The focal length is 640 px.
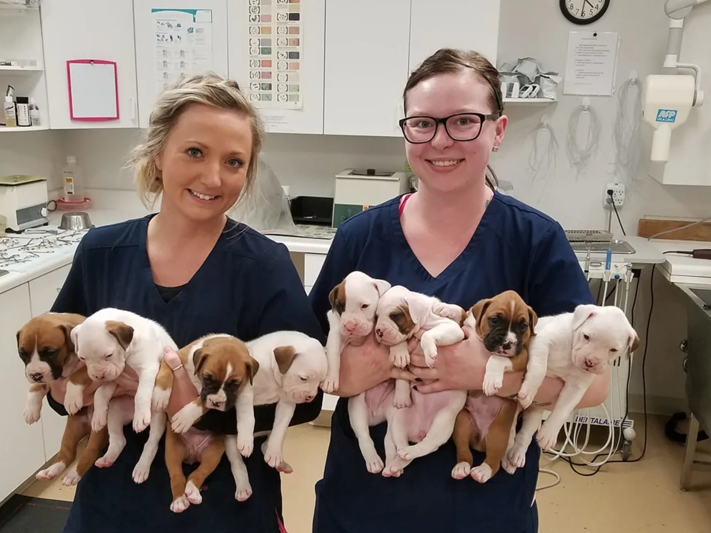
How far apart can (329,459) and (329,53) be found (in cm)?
215

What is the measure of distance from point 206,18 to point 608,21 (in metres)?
1.95

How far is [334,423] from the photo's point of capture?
4.45 feet

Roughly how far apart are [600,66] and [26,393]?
3.00 meters

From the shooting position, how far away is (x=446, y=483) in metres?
1.23

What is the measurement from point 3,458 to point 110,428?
153 cm

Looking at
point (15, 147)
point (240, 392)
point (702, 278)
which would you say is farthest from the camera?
point (15, 147)

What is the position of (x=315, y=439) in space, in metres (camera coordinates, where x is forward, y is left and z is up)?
(3.14, 0.20, -0.85)

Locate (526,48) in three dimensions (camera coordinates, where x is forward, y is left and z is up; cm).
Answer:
(323, -87, 110)

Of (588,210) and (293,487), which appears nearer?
(293,487)

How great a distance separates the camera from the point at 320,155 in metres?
3.52

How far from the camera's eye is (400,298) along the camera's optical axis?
117cm

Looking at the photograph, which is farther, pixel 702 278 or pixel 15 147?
pixel 15 147

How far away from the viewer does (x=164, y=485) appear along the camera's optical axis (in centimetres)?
121

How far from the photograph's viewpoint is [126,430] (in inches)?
48.2

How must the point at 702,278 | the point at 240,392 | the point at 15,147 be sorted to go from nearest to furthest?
the point at 240,392, the point at 702,278, the point at 15,147

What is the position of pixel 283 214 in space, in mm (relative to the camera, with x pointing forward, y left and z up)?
(3233, 365, 264)

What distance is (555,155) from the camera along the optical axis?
332 cm

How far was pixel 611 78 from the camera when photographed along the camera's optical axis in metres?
3.18

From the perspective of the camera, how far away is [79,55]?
3048mm

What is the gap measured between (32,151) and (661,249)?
10.8ft

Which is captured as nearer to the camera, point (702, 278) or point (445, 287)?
point (445, 287)

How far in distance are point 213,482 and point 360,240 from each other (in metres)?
0.56
